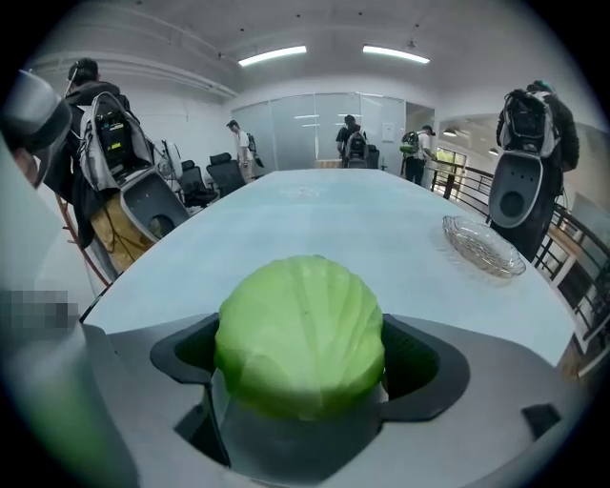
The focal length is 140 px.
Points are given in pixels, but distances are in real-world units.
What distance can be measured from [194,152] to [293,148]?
2.102 m

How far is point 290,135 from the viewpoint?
9.331ft

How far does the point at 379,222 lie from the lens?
0.770 feet

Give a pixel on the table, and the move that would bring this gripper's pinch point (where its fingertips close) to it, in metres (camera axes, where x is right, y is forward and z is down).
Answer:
(362,229), offset (0.099, 0.113, -0.077)

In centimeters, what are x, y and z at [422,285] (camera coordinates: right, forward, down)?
(12.0, 12.0, 4.2)

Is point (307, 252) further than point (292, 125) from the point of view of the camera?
No

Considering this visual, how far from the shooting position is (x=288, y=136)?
2.857 metres

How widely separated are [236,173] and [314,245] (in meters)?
2.149

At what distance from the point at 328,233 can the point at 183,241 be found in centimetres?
26.8

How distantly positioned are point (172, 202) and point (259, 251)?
0.848 m

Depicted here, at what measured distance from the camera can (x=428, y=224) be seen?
222 mm

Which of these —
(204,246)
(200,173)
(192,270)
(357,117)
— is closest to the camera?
(192,270)

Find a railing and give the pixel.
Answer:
[580, 256]

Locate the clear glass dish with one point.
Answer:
[480,245]

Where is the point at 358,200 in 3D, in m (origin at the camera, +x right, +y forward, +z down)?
(0.135, 0.338, -0.108)

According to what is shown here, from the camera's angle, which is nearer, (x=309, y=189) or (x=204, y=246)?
(x=204, y=246)

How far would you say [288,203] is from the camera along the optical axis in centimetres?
34.6

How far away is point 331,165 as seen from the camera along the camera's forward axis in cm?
238.9

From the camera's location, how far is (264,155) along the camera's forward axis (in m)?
3.130

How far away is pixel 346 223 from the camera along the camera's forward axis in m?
0.238

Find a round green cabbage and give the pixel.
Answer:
[300, 333]
